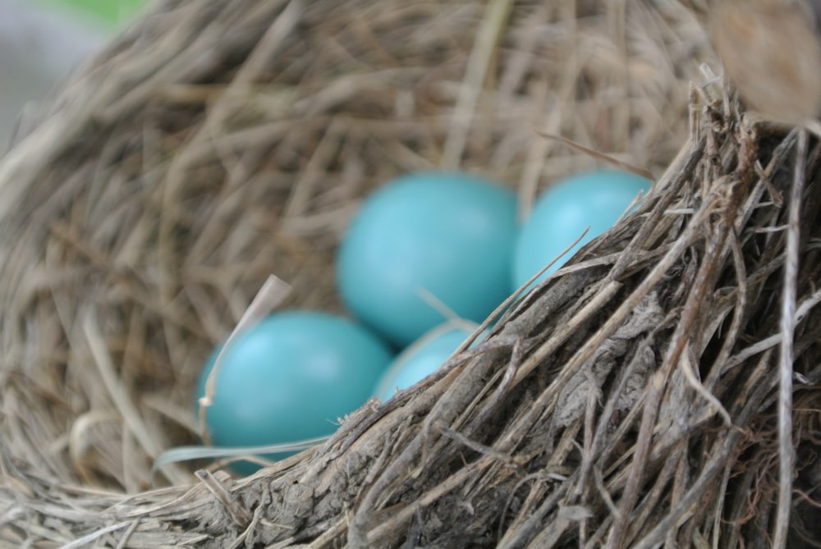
The range from the camera to the turquoise egg at (290, 380) is 13.9cm.
